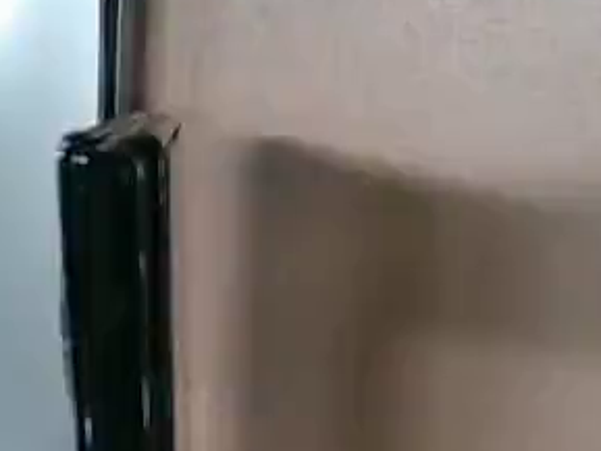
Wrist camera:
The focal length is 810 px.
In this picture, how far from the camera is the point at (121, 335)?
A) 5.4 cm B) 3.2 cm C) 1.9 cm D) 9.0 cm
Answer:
D
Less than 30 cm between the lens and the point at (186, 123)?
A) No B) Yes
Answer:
B
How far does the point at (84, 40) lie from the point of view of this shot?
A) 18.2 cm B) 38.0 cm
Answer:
A
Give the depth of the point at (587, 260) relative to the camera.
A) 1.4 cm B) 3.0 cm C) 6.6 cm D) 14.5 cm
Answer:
D
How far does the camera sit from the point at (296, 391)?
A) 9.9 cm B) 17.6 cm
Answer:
B
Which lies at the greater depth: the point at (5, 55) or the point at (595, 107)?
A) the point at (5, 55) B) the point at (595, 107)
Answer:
A
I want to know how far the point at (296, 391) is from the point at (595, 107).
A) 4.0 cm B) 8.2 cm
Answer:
B
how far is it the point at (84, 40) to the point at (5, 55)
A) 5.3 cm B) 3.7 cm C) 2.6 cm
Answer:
C
